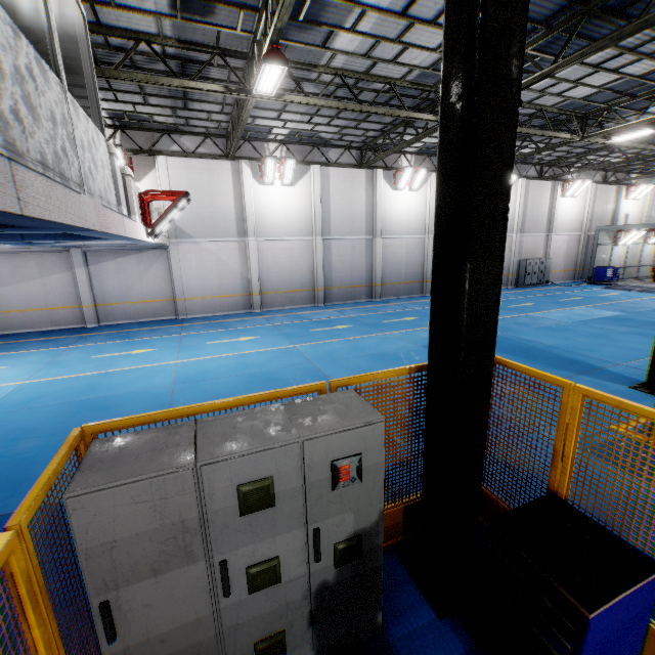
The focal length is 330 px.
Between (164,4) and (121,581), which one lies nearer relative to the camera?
(121,581)

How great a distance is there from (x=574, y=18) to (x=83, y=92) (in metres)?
15.6

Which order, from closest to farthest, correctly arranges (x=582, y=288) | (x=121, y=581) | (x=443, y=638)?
(x=121, y=581) < (x=443, y=638) < (x=582, y=288)

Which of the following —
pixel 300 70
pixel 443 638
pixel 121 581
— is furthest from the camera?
pixel 300 70

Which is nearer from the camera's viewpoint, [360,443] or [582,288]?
[360,443]

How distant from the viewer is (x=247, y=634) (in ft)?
8.10

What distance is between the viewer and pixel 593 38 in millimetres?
9492

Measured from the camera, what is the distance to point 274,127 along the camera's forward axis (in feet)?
51.1

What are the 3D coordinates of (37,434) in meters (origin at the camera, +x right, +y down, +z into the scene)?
(-5.85, 2.16, 6.61)

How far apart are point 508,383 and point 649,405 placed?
8.79 feet

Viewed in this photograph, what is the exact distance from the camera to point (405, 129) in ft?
50.3

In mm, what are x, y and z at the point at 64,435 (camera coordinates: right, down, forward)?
(-5241, 2156, 6539)

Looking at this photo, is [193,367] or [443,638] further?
[193,367]

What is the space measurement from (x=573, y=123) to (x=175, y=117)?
1780cm

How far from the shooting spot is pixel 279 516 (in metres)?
2.35

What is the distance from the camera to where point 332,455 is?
241 centimetres

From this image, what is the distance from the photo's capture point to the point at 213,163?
16625mm

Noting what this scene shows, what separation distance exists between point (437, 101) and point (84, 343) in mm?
17261

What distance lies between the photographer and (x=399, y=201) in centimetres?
2089

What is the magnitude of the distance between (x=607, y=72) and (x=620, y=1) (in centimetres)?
412

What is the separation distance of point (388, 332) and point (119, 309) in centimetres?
1350

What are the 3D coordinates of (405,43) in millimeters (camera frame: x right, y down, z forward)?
(2256, -8184, 9438)

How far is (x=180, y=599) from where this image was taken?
2201mm
